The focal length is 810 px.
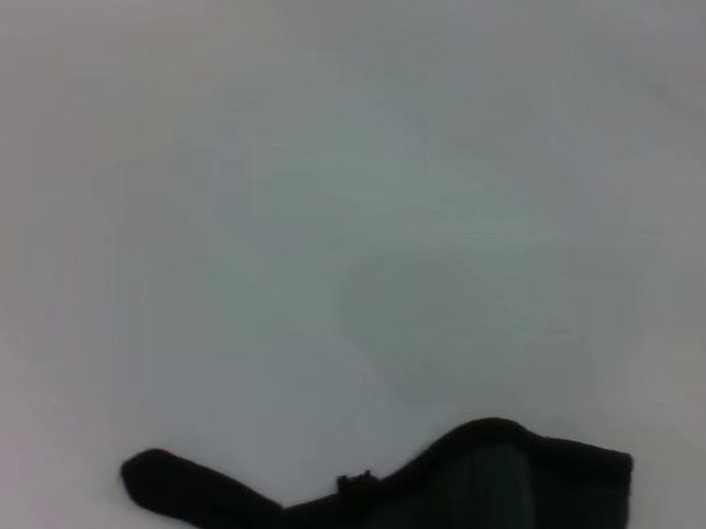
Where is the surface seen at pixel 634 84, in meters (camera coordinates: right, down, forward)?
(0.123, -0.078, 0.361)

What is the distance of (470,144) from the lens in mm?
320

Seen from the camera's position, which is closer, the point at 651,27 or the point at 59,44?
the point at 59,44

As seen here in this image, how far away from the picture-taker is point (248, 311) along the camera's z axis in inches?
10.08

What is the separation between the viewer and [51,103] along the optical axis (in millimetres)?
299

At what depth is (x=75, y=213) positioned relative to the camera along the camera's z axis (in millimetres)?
269

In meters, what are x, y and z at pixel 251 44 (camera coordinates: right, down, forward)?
(-0.041, -0.090, 0.336)

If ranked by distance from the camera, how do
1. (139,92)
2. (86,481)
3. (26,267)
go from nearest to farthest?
(86,481) < (26,267) < (139,92)

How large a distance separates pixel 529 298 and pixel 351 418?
0.080m

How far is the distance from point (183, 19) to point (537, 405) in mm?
211

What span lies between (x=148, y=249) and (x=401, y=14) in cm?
17.0

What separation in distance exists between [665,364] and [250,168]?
0.157 m

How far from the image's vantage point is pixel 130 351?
0.791 feet

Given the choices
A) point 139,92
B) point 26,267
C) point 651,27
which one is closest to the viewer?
point 26,267

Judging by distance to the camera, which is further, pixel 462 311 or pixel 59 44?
pixel 59 44

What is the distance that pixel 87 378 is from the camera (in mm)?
234

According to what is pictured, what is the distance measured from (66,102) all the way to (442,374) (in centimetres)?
16.9

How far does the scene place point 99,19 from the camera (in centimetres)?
33.1

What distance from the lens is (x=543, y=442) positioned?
237 mm

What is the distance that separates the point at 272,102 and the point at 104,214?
0.273 ft

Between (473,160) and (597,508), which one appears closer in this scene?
(597,508)

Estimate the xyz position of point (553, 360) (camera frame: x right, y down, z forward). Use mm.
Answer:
(65, 31, 263)

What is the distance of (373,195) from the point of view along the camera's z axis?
29.5 cm
